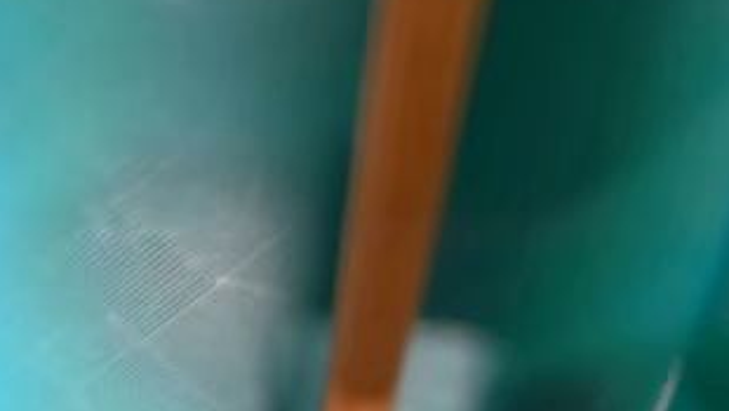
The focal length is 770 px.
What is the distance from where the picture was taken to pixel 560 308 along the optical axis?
76 millimetres

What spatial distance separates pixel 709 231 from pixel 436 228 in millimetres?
25

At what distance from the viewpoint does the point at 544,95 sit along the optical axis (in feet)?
0.218

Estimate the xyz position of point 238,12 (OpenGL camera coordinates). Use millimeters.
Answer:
(-10, 16, -65)

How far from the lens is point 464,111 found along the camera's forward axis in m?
0.067

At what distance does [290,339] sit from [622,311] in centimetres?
3.4

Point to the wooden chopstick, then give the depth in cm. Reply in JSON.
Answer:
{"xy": [415, 90], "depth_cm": 6.5}

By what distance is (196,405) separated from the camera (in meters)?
0.085

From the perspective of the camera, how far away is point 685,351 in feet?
0.251

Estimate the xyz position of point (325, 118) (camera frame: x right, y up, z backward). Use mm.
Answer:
(-3, 7, -67)

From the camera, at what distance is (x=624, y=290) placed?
0.243 ft

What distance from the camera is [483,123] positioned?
68 millimetres

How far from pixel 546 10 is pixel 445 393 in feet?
0.137

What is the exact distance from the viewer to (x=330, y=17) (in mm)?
64
